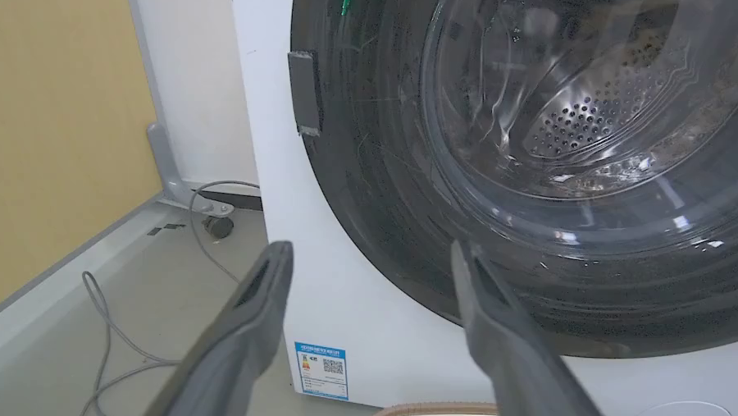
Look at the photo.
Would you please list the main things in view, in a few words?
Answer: Washing machine, gripper fingers, grey cable, label, wooden-looking panel, floor
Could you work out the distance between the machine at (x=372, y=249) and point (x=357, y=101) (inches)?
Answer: About 5.3 in
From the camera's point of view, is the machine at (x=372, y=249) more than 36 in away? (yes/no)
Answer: No
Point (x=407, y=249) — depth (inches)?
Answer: About 14.5 in
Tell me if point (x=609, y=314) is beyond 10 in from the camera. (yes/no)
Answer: Yes
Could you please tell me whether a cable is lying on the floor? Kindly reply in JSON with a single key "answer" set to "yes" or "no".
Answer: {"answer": "yes"}
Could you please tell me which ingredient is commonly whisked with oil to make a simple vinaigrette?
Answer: Vinegar
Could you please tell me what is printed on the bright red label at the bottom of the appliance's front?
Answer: The label is actually blue and white rather than bright red, and its small print is hard to read, though it includes a square QR-style code.
